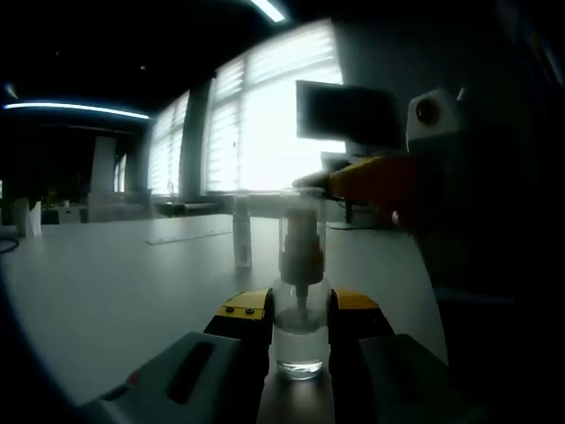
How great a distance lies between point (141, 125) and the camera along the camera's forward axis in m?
3.518

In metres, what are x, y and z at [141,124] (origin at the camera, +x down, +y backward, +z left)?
(-2.114, -3.507, 3.509)

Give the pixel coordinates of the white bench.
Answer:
(112,278)

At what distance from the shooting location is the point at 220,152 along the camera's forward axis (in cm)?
208.3

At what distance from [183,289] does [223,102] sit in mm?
2440

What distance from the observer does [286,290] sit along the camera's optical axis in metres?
0.093

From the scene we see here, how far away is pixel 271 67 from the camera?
1641 mm

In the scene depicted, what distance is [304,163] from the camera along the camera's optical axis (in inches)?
59.53

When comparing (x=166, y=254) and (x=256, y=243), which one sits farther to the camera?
(x=256, y=243)

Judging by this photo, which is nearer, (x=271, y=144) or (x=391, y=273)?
(x=391, y=273)

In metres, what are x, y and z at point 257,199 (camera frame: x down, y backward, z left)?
(-0.116, -1.754, 0.224)

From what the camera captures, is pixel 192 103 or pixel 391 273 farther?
pixel 192 103

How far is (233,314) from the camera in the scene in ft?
0.268

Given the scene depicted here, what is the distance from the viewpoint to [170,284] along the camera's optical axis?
0.222m

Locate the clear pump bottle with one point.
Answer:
[299, 338]

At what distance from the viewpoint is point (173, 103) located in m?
2.862

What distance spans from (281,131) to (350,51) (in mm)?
967

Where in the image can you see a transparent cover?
[301, 223]

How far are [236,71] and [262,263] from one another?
8.253ft

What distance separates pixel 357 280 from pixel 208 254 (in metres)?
0.289
